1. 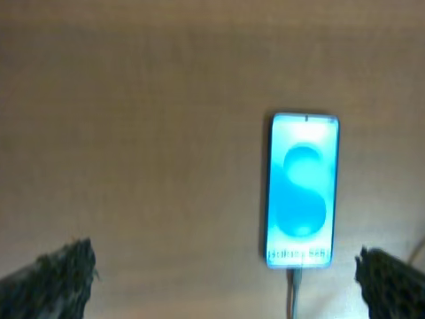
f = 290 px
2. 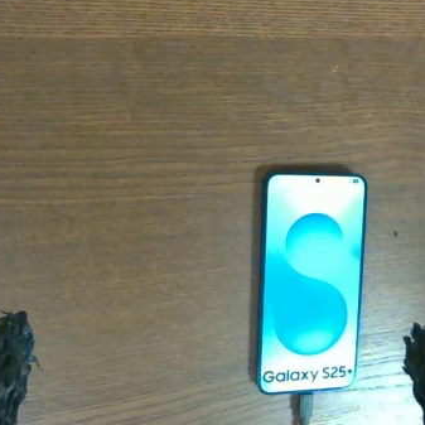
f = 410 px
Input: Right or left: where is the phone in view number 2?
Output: right
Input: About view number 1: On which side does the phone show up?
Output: right
